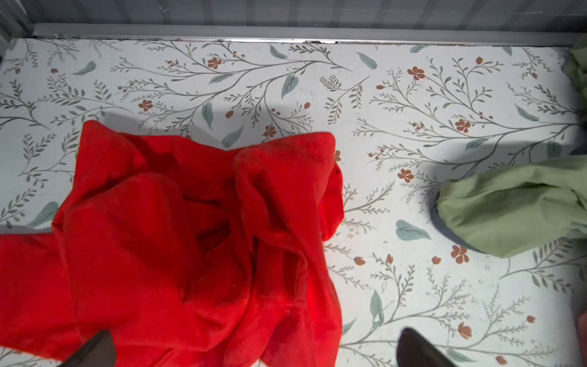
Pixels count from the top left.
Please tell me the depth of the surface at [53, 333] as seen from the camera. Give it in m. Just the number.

0.214

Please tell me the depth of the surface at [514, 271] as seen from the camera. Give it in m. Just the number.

0.285

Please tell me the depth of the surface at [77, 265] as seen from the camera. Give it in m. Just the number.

0.178

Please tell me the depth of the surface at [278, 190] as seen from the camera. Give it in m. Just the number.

0.175

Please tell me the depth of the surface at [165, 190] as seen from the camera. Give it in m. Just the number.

0.210

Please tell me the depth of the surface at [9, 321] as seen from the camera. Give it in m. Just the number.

0.209

